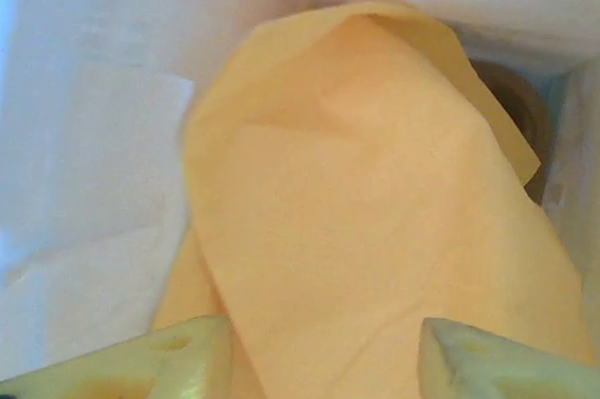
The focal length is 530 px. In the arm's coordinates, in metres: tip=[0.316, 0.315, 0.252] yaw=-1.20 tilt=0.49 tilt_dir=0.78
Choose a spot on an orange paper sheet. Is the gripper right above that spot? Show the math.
Orange paper sheet: at (362, 248)
Going straight down, the gripper lands at: (368, 265)
Offset right in the picture: about -0.002 m
Offset up in the picture: about 0.005 m
Picture right, in the arm's axes = (cos(yaw), sin(yaw)) = (cos(-1.20), sin(-1.20)) = (0.362, -0.932)
Picture up, in the arm's axes = (-sin(yaw), cos(yaw)) = (0.932, 0.362)
Move = offset right * picture right + offset up * picture up = -0.002 * (0.362, -0.932) + 0.005 * (0.932, 0.362) = (0.004, 0.004) m
New position = tip + move = (0.316, 0.315) + (0.004, 0.004) = (0.320, 0.319) m
Distance to move = sqrt(0.004^2 + 0.004^2) = 0.006 m
Lined up (within 0.02 m)? 0.006 < 0.02, so yes
